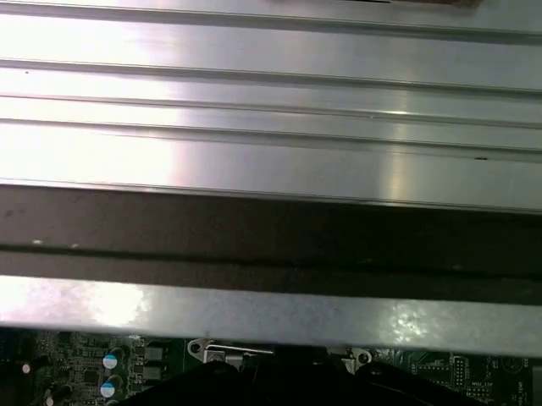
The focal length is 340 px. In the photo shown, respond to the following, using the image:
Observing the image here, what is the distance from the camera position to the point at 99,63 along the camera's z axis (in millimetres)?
220

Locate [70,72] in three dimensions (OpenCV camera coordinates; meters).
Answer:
(-0.133, -0.090, 0.222)

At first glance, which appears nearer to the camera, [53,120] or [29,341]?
[29,341]

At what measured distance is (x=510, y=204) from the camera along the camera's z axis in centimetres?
22.4

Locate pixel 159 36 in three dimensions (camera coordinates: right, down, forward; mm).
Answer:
(-73, -113, 221)

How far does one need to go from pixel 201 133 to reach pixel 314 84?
0.08 metres

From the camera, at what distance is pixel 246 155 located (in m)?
0.23

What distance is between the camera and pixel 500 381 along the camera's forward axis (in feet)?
0.61

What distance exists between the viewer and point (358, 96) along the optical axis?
0.722 ft

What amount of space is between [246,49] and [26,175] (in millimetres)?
167

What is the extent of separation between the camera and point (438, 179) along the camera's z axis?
22.5 centimetres

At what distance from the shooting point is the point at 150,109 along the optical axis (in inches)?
8.82

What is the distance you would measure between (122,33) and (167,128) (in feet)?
0.23

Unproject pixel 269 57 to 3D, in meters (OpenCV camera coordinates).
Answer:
(0.000, -0.098, 0.219)

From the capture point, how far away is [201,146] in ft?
0.74

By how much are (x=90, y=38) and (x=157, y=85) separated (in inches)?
2.17

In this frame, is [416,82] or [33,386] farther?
[416,82]

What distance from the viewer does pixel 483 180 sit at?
225 millimetres

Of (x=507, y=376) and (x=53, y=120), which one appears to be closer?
(x=507, y=376)

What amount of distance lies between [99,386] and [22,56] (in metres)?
0.22

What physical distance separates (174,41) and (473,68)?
19.8 centimetres
